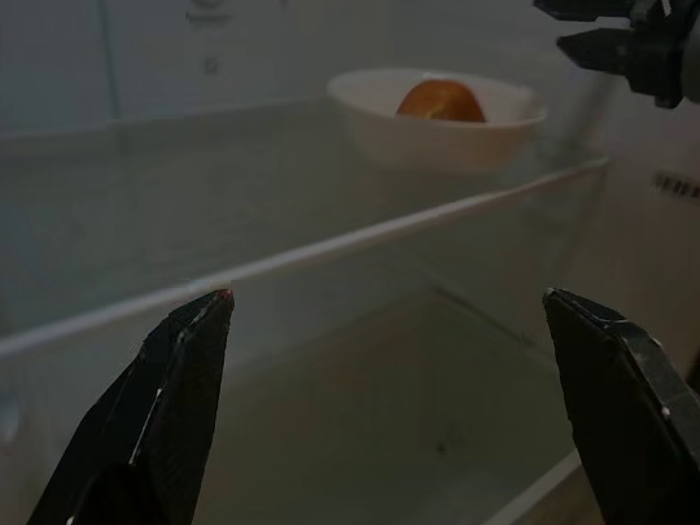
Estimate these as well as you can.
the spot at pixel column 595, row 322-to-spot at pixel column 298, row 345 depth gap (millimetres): 456
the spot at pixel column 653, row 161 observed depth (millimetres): 402
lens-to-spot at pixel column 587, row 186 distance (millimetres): 446
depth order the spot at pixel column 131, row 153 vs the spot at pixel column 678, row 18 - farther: spot at pixel column 131, row 153
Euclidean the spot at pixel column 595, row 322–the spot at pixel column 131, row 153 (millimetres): 437
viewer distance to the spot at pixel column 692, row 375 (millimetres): 443
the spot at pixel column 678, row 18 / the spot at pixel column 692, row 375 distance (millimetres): 321
